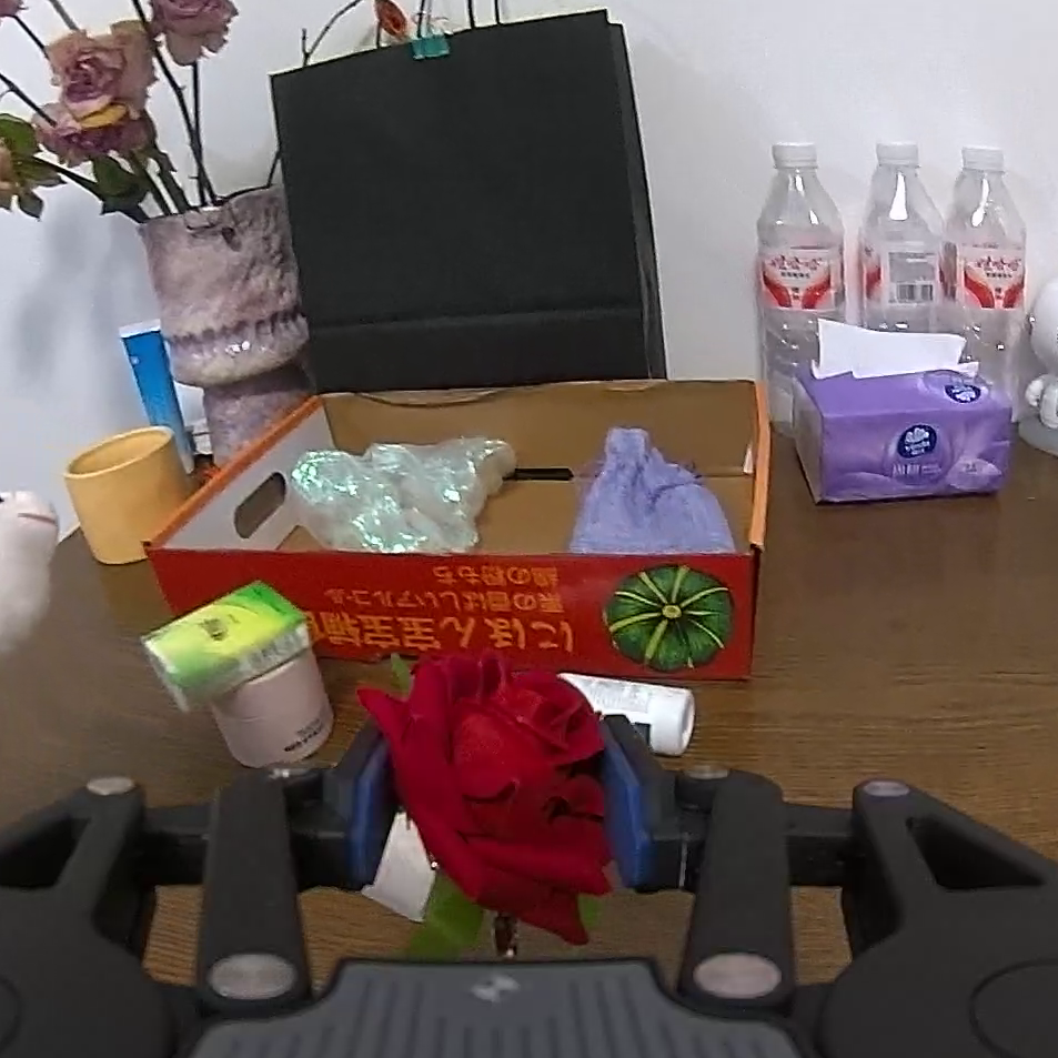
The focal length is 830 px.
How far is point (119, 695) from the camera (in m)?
0.44
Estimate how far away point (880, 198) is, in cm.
52.4
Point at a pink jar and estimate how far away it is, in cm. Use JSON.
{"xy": [276, 711], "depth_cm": 35.5}
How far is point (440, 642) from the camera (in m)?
0.41
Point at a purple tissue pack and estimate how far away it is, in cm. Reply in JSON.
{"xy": [898, 433], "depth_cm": 47.7}
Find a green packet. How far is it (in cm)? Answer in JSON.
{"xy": [227, 641], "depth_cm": 34.3}
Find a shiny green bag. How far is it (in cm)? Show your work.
Position in the image: (399, 494)
Edges: (298, 504), (493, 493)
Apparent size = sqrt((493 - 298)^2 + (504 - 493)^2) = 195 px
Real size: about 12.6 cm
Depth = focal length * real size / apparent size = 830 * 12.6 / 195 = 53.6 cm
